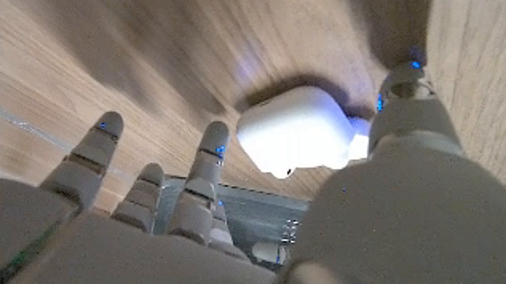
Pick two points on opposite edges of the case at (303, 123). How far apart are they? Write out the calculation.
Actual size: about 3.9 cm
Edge pixels: (297, 86), (311, 166)
Apparent size = sqrt((311 - 297)^2 + (166 - 86)^2) = 81 px
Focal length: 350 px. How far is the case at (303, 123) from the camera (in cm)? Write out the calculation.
Depth = focal length * actual size / apparent size = 350 * 3.9 / 81 = 16.9 cm
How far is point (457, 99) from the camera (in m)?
0.150
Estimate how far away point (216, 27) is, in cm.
13.8
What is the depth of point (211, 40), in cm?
14.6
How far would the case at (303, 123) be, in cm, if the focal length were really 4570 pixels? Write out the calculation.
Depth = focal length * actual size / apparent size = 4570 * 3.9 / 81 = 220.0 cm
